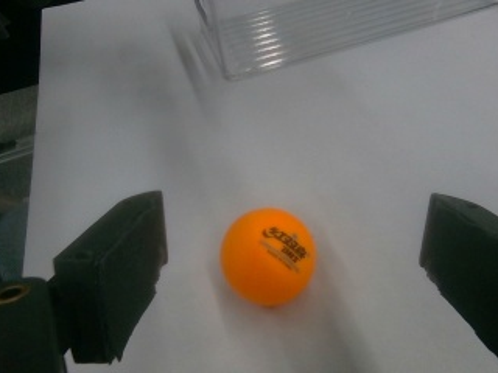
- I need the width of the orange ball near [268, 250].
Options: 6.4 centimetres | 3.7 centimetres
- 3.7 centimetres
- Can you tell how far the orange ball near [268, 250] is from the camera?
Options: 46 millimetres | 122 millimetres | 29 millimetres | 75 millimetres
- 122 millimetres
